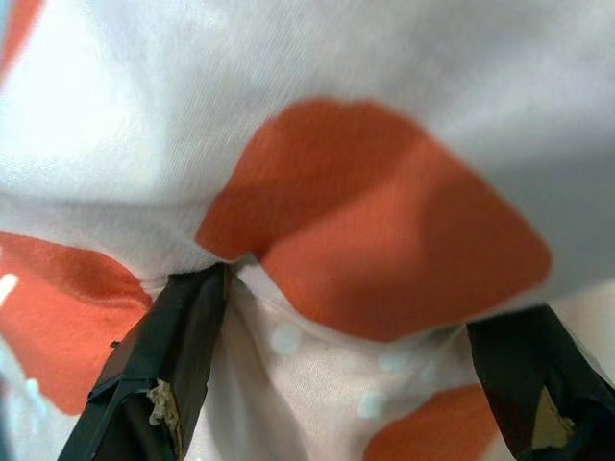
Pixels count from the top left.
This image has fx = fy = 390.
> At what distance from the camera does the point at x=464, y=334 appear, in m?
About 0.089 m.
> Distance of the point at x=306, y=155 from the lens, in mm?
62 mm, roughly.
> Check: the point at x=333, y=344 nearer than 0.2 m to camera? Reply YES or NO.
YES
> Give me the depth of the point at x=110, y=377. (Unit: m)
Depth: 0.066 m.
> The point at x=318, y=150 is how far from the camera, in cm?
I'd say 6.2 cm.
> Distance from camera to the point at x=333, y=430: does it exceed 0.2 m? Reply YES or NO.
NO
